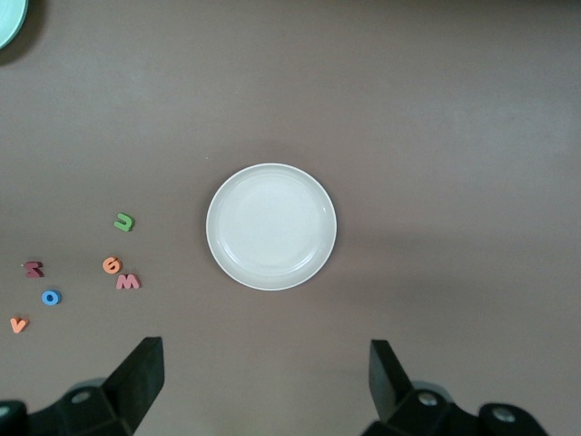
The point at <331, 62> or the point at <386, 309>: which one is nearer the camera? the point at <331, 62>
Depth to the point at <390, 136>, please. approximately 540 mm
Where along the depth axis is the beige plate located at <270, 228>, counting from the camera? approximately 555 mm
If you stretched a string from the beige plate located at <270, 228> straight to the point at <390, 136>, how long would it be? approximately 234 mm
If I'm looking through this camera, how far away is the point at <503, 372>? approximately 627 mm
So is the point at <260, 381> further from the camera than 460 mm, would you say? yes
